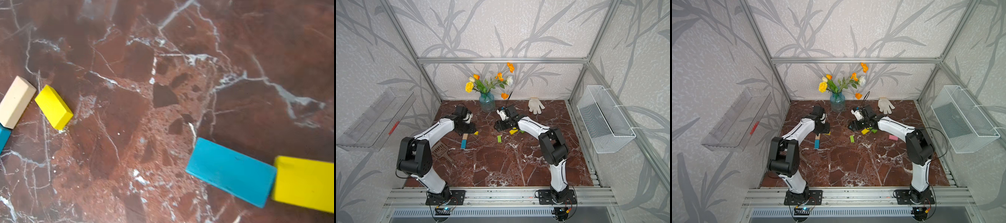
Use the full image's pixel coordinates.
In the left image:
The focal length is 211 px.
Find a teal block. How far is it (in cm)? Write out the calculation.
Pixel: (230, 171)
Edges: (224, 190), (239, 153)
Size in the image = sqrt((239 - 224)**2 + (190 - 153)**2) = 40 px
True size ~ 3.0 cm
Distance = focal length * true size / size in the image = 211 * 3.0 / 40 = 15.8 cm
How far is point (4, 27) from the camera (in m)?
0.334
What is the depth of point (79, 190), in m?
0.229
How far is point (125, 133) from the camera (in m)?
0.220
